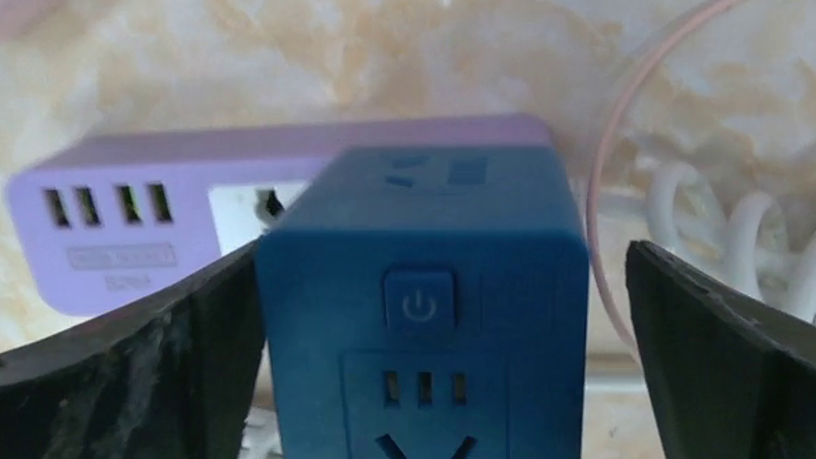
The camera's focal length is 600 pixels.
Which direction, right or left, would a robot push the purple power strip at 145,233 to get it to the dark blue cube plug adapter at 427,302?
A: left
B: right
B: right

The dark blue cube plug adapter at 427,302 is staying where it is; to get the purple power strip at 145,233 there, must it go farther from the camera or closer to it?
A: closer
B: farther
A: closer

